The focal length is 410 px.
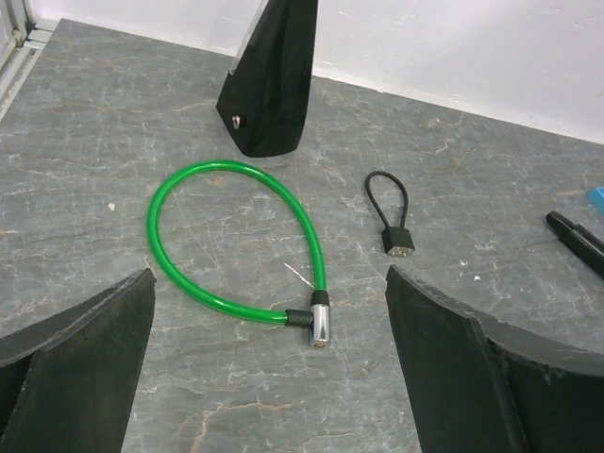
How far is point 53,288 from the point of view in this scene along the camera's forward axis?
367 mm

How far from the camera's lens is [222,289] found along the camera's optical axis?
1.375ft

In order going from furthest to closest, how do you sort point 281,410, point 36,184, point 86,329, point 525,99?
point 525,99, point 36,184, point 281,410, point 86,329

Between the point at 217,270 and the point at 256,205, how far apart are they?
0.102m

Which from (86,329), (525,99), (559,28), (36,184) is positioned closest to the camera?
(86,329)

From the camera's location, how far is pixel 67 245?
1.295 ft

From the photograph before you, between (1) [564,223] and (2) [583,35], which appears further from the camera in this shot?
(2) [583,35]

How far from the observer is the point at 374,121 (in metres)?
0.658

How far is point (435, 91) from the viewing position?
74.2cm

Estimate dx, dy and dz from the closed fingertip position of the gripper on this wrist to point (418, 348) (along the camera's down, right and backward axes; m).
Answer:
(0.016, 0.044, 0.031)

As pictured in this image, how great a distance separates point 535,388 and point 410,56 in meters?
0.704

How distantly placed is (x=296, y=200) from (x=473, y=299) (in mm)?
248

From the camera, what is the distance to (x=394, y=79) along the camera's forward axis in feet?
2.354

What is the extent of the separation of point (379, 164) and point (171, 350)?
1.272ft

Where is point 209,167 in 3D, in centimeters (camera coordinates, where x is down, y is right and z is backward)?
(-7.3, -11.4, -49.8)

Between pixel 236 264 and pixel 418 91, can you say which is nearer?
pixel 236 264

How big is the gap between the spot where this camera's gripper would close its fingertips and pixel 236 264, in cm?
29.9

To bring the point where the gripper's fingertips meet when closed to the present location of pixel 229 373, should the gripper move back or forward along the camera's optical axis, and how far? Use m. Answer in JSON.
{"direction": "forward", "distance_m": 0.225}

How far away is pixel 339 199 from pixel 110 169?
0.283 meters

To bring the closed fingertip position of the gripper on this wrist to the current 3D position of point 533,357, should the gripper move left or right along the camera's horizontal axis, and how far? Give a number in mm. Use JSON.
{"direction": "right", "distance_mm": 52}

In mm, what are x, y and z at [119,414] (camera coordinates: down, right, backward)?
(53, -51, -110)

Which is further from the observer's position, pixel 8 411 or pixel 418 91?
pixel 418 91

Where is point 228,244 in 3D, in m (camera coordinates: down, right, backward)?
(0.021, -0.082, -0.451)

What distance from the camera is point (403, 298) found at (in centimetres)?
13.2

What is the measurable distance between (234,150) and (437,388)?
0.469 meters

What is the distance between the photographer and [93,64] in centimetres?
54.7

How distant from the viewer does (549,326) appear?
525mm
